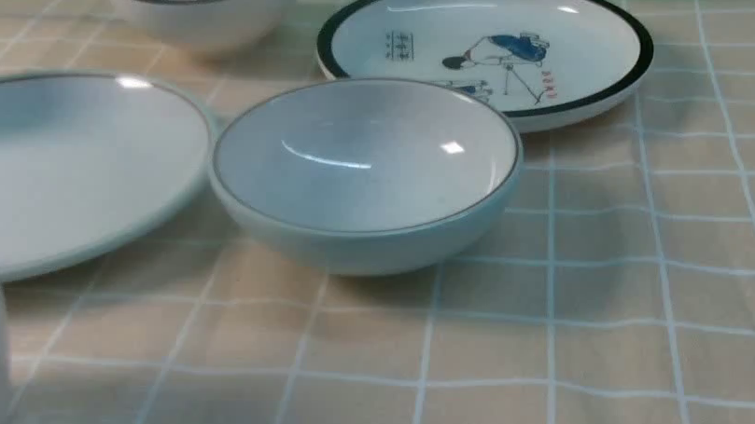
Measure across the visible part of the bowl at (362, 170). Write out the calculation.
Real size ≈ 12.1 cm
Edges: (213, 177), (518, 177)
Size in pixels = 518 - 213 = 305 px
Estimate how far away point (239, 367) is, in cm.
31.7
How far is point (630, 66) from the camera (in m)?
0.464
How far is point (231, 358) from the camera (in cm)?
32.2
